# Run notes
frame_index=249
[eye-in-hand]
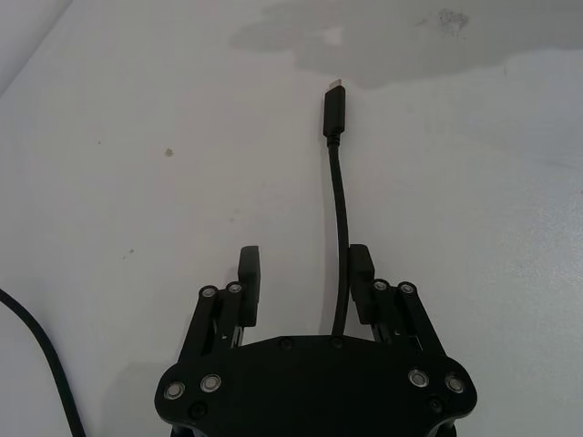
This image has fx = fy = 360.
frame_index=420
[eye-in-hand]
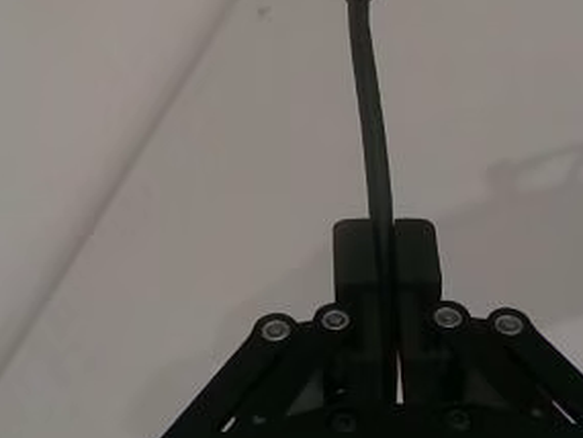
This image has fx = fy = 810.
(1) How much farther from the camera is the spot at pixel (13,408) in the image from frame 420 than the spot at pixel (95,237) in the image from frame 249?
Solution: 23 cm
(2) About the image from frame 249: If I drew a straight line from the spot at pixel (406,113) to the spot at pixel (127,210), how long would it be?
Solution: 17 cm
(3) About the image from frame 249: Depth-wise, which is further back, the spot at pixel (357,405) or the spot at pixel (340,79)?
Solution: the spot at pixel (340,79)
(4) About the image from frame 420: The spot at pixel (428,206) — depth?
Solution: 37 cm
